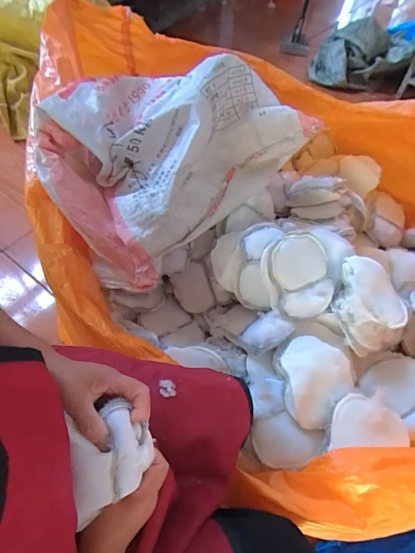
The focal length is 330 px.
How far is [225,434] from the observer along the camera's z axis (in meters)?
0.472

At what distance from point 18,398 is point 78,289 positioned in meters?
0.431

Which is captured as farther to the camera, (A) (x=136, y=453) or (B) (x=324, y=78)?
(B) (x=324, y=78)

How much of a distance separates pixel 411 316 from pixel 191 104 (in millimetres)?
710

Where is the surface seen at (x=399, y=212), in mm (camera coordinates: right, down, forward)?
(620, -199, 1127)

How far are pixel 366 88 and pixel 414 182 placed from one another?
921 mm

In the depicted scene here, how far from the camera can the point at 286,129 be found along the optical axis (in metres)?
0.778

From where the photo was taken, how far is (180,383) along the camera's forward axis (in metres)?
0.497

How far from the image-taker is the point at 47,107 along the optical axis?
0.644 metres

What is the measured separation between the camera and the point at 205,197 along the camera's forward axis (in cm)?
70.3

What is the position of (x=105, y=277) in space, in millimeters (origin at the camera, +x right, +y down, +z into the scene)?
(-228, 6, 725)

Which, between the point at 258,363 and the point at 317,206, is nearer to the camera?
the point at 258,363

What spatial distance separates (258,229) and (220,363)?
0.285 m

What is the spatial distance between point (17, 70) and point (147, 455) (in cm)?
156.6

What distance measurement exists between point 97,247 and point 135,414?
42.9 cm

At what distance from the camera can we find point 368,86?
1.731m

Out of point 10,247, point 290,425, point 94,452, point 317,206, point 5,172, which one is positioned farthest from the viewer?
point 5,172

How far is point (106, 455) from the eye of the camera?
1.029 ft

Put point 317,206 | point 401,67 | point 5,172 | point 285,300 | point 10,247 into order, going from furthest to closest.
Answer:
point 401,67, point 5,172, point 10,247, point 317,206, point 285,300

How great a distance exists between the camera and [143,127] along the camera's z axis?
68.4cm

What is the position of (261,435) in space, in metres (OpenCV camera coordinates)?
(0.101, 0.303, 0.604)

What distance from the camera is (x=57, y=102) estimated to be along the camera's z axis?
2.158 feet

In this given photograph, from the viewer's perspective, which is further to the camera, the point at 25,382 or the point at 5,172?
the point at 5,172
